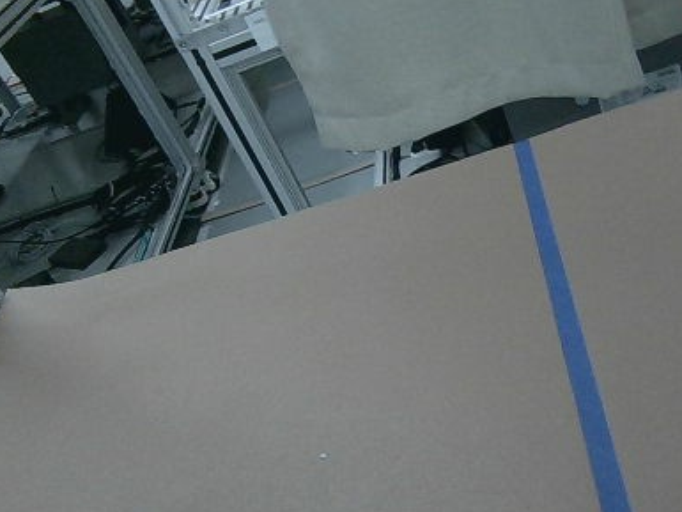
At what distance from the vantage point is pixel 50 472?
17.52 inches

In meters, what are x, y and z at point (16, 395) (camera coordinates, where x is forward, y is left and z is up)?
(0.516, 0.198, -0.086)

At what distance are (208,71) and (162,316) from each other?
690 millimetres

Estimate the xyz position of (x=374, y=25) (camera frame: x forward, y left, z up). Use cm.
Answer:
(102.9, -4.2, 28.9)

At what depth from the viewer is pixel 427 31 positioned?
3.390ft

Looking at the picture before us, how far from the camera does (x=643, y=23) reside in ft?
3.378

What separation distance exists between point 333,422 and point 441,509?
0.080 meters

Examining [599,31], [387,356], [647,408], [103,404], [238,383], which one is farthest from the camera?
[599,31]

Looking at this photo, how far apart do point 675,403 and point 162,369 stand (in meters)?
0.284

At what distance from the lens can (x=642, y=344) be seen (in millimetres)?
346

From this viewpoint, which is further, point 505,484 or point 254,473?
point 254,473

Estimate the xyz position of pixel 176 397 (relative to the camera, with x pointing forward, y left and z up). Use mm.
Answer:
(452, 89, -77)

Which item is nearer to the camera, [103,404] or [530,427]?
[530,427]

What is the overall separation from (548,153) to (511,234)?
76 mm

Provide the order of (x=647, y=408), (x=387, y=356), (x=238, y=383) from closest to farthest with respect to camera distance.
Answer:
1. (x=647, y=408)
2. (x=387, y=356)
3. (x=238, y=383)

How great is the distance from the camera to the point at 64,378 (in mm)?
511

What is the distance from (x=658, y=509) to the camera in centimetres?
28.5

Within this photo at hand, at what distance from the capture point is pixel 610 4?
38.55 inches

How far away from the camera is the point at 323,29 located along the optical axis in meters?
1.037

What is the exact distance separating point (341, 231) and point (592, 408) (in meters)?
0.226

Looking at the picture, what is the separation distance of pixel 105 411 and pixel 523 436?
0.246m

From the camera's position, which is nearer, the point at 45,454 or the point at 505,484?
the point at 505,484

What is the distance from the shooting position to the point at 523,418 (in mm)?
342
